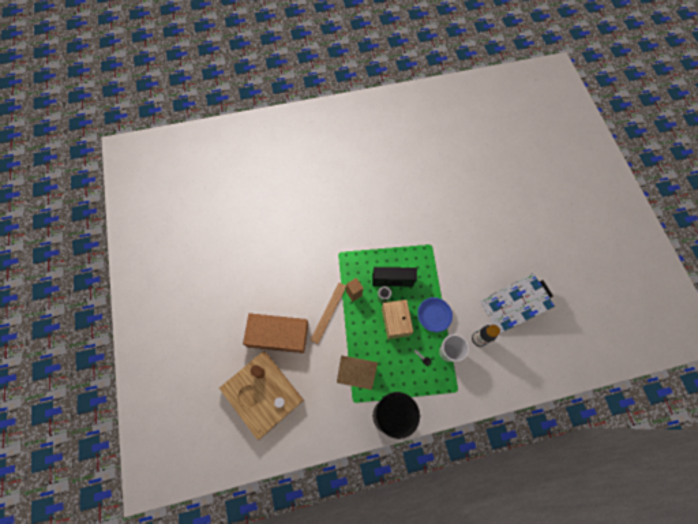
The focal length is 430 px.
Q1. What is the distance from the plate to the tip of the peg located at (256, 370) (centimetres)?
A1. 5.5 centimeters.

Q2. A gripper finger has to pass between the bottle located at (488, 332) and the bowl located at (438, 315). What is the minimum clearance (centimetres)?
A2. 6.7 centimeters.

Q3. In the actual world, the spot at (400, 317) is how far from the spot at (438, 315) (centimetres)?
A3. 12.5 centimeters.

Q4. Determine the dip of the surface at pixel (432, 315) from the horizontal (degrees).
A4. 1 degree.

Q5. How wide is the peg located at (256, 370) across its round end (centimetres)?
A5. 2.8 centimeters.

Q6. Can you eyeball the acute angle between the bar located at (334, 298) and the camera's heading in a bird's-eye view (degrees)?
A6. 22 degrees.

